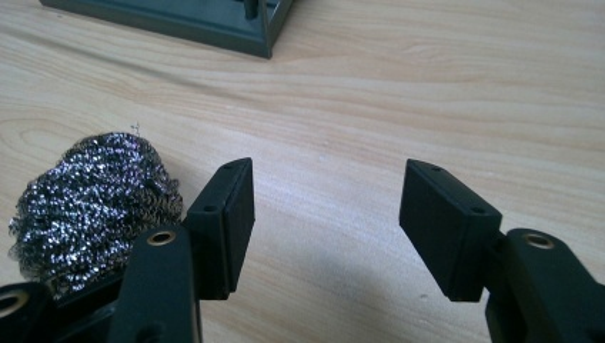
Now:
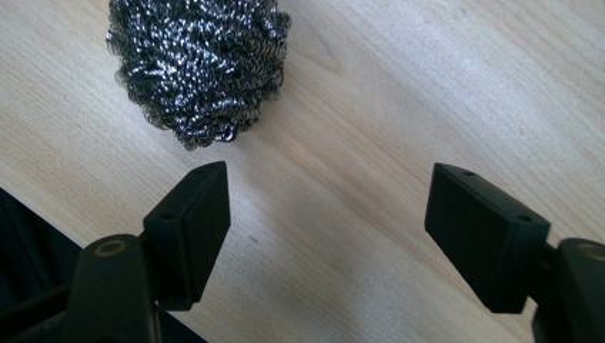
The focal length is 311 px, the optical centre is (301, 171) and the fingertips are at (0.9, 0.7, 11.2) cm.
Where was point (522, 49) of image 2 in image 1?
[377, 166]
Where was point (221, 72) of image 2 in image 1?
[113, 220]
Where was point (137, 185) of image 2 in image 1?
out of view
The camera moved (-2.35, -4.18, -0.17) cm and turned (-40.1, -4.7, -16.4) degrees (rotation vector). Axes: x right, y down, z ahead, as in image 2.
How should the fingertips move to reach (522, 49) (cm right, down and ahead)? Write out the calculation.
In image 1: (377, 166)
Lens distortion: small
Without the rotation = (377, 166) rotated by (40.1, 4.7, 16.4) degrees = (468, -61)
Disparity in y = -61 − 49 = -110 px
Pixels from centre = -61 − 171 = -232 px
Depth = (focal length × move down − pixels from centre × move ahead) ÷ disparity = (311 × (-4.18) − (-232) × (-0.17)) ÷ (-110) = (-1299.98 − 39.44) ÷ (-110) = -1339.42 ÷ (-110) = 12.2 cm
Right of the camera = (x − centre x) × depth ÷ focal length = (522 − 301) × 12.2 ÷ 311 = 8.7 cm
Down from the camera = (y − centre y) × depth ÷ focal length = (49 − 171) × 12.2 ÷ 311 = -4.8 cm
Offset = (right, down, depth) − fingertips = (8.7, -4.8, 12.2) − (0.9, 0.7, 11.2) = (7.8, -5.5, 1.0) cm
Would closing now pinch that exact spot? no
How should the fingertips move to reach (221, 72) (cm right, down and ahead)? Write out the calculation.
In image 1: (113, 220)
Lens distortion: small
Without the rotation = (113, 220) rotated by (40.1, 4.7, 16.4) degrees = (138, -78)
Disparity in y = -78 − 72 = -150 px
Pixels from centre = -78 − 171 = -249 px
Depth = (focal length × move down − pixels from centre × move ahead) ÷ disparity = (311 × (-4.18) − (-249) × (-0.17)) ÷ (-150) = (-1299.98 − 42.33) ÷ (-150) = -1342.31 ÷ (-150) = 8.9 cm
Right of the camera = (x − centre x) × depth ÷ focal length = (221 − 301) × 8.9 ÷ 311 = -2.3 cm
Down from the camera = (y − centre y) × depth ÷ focal length = (72 − 171) × 8.9 ÷ 311 = -2.8 cm
Offset = (right, down, depth) − fingertips = (-2.3, -2.8, 8.9) − (0.9, 0.7, 11.2) = (-3.2, -3.5, -2.3) cm
Would closing now pinch that exact spot? no
